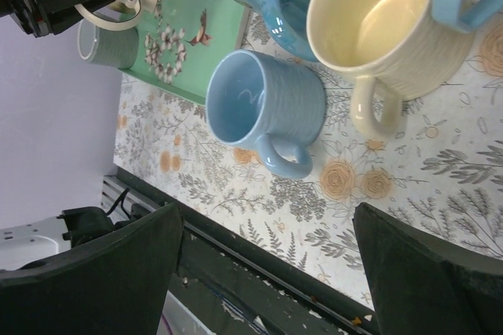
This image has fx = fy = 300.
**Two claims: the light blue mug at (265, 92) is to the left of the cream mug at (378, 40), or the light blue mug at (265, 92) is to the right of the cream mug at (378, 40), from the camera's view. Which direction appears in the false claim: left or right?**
right

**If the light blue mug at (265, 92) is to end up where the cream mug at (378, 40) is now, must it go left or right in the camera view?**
right

